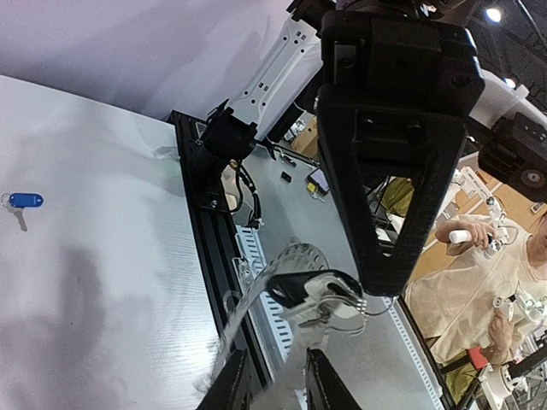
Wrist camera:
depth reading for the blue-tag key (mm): 282
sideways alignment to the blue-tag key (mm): 324 left
